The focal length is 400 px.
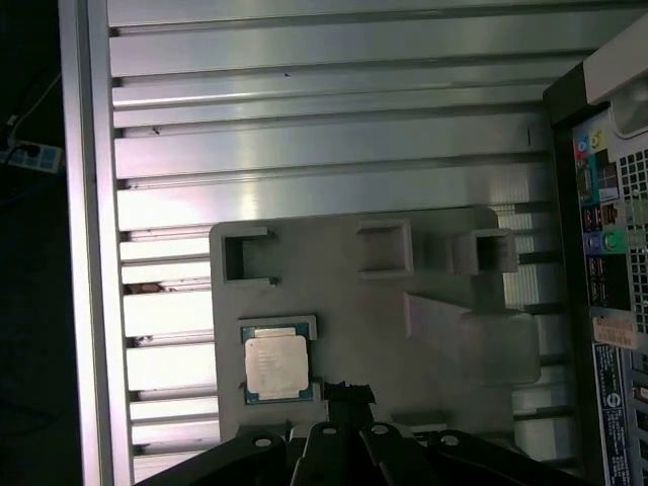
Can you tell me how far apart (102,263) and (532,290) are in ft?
1.077

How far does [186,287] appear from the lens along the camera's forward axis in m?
0.302

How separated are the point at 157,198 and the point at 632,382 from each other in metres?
0.365

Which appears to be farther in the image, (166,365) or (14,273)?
(14,273)

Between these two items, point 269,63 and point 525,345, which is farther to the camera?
point 269,63

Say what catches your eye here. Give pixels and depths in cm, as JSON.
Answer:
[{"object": "grey plastic fixture plate", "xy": [375, 335], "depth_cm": 29.6}, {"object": "ribbed aluminium desk", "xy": [305, 152], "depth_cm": 30.7}]

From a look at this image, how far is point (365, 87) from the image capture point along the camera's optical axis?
31.1 centimetres

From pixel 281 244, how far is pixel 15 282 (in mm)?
1131

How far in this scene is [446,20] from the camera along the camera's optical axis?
0.314 meters

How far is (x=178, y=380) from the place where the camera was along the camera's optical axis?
0.297 metres

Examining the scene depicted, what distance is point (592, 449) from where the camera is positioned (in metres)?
0.291

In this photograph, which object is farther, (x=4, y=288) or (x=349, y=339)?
(x=4, y=288)

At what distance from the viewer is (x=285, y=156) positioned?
306 millimetres

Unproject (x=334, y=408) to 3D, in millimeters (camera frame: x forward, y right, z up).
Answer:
(141, 4, -57)

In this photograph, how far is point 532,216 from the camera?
1.018 ft

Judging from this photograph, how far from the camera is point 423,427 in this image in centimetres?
27.1

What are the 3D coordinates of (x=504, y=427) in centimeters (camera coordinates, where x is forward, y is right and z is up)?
(29.7, 13.6, -13.5)

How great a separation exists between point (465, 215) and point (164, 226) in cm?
22.8
